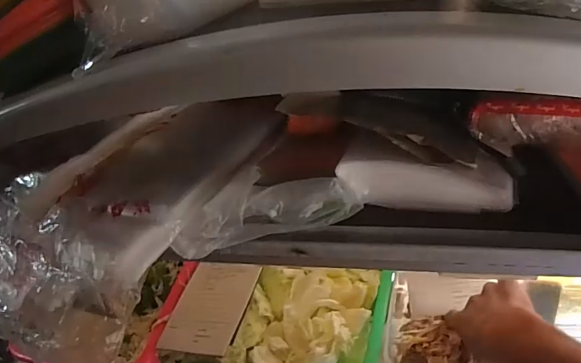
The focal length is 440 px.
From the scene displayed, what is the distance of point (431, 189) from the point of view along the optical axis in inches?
10.34

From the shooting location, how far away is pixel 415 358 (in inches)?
17.45

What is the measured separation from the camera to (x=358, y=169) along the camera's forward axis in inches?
11.09

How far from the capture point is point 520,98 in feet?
0.867

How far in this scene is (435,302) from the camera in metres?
0.484

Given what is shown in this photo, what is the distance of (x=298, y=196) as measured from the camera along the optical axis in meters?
0.276

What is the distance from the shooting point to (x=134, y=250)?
245mm

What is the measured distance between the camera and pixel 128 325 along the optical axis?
0.555 m

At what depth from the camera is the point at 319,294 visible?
463 millimetres
